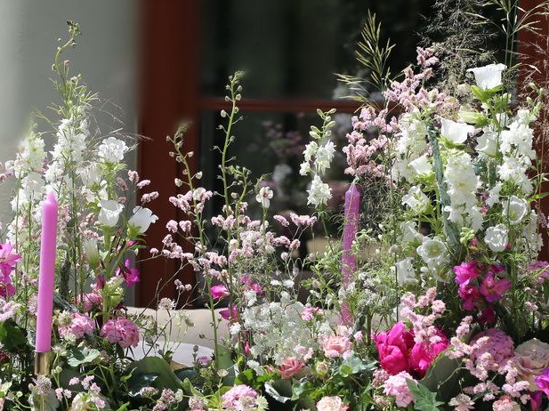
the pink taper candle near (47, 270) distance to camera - 217 cm
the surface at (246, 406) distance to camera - 225 cm
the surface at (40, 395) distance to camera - 227 cm
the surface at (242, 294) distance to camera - 246 cm
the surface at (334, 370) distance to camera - 232 cm
